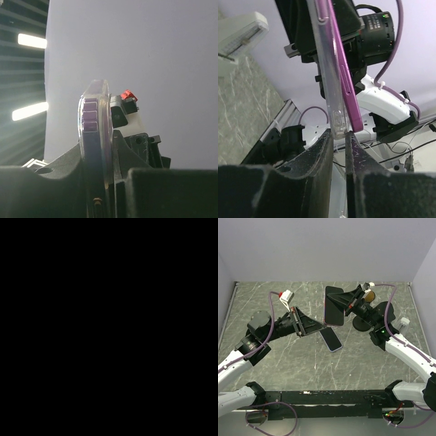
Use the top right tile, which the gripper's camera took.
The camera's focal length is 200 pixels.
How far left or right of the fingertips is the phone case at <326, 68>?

0.7 cm to the left

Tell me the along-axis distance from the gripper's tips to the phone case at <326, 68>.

1.5 cm

